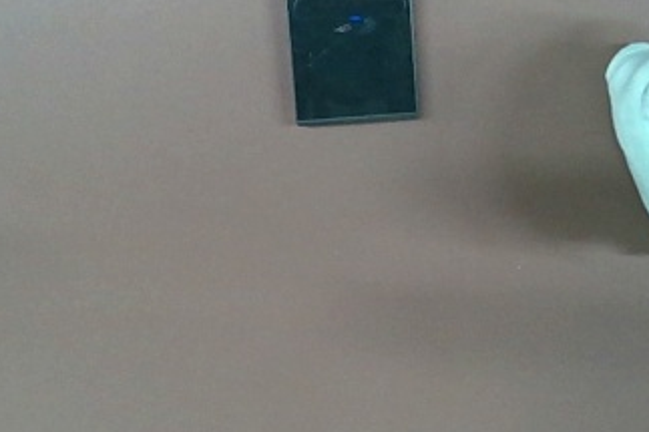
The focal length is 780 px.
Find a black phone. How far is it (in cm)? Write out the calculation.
Position in the image: (348, 21)
Edges: (292, 53), (412, 44)
Apparent span = √((412 - 292)² + (53 - 44)²) = 120 px
Real span ≈ 7.1 cm
Distance from the camera = focal length · real span / apparent span = 780 · 7.1 / 120 = 46.1 cm
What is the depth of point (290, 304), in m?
0.499
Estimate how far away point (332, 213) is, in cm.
48.6
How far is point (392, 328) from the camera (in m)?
0.499
